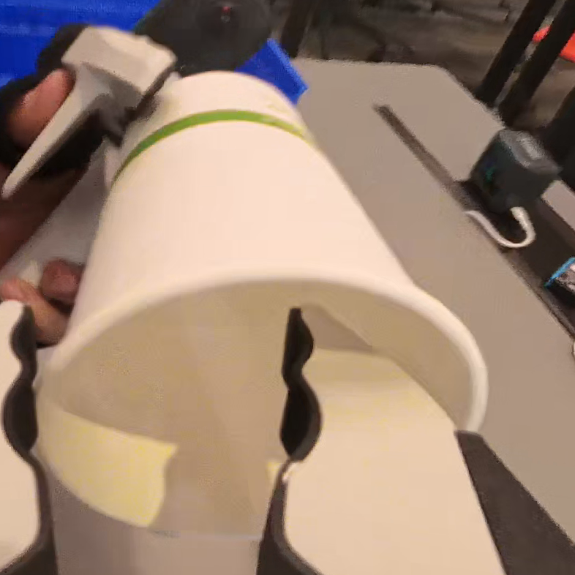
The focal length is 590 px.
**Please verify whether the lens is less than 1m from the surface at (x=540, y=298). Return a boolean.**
True

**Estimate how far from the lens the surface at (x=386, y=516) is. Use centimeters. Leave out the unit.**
7.8

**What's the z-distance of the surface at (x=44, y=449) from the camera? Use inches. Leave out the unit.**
4.4

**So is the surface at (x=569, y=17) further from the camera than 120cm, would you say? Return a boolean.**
True

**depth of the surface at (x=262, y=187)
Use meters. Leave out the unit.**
0.114

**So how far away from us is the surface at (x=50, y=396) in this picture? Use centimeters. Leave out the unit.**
10.7

